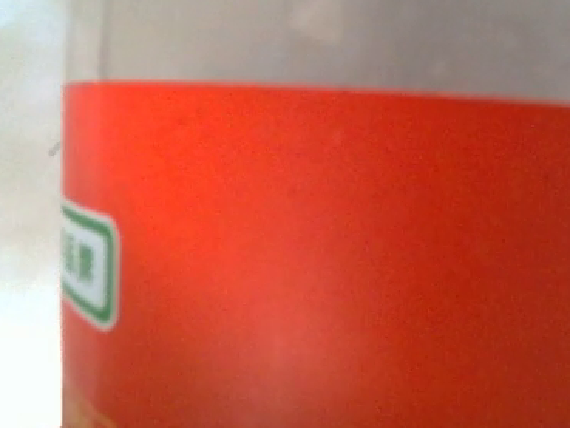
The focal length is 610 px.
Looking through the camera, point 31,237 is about 112 millimeters away.
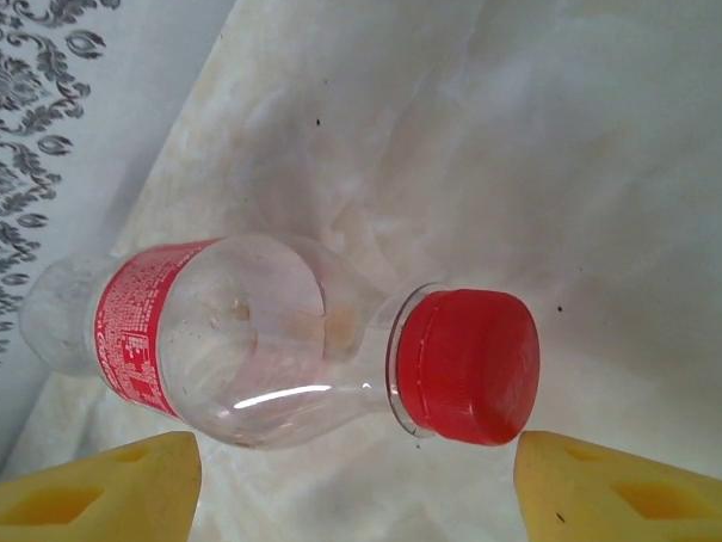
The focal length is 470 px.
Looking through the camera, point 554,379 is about 117 millimeters away.
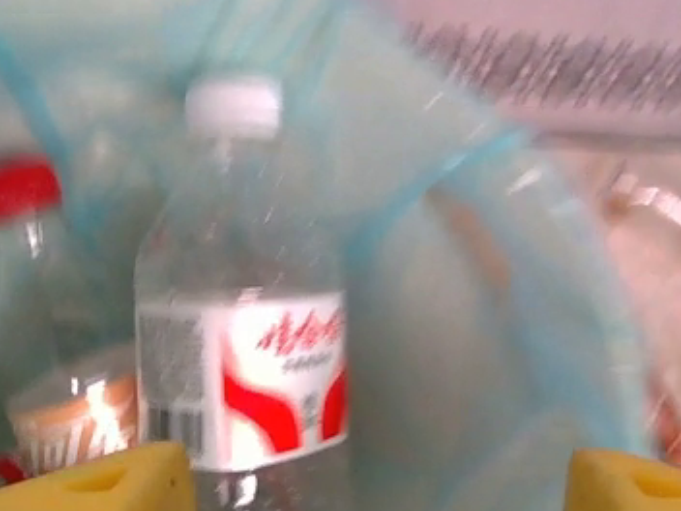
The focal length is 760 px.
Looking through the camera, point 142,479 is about 82 millimeters away.
